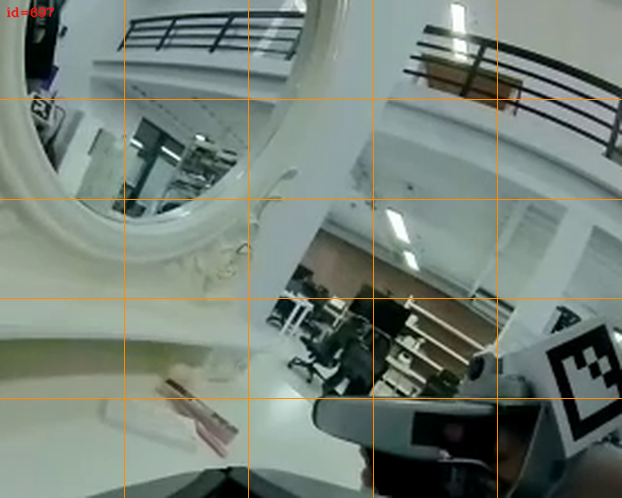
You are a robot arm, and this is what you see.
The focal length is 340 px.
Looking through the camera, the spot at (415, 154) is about 318 cm away.
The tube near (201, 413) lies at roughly 41 cm from the camera.
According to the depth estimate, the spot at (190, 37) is 424 cm from the camera.
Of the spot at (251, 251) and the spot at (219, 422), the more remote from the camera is the spot at (251, 251).
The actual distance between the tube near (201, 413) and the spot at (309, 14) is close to 72 cm.
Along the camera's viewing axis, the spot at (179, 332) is 44 cm out.
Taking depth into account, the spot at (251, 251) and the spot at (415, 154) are 285 cm apart.
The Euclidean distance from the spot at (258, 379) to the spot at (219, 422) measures 29 cm.
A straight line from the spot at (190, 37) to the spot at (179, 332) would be 506 cm long.
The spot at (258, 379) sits 69 cm from the camera.
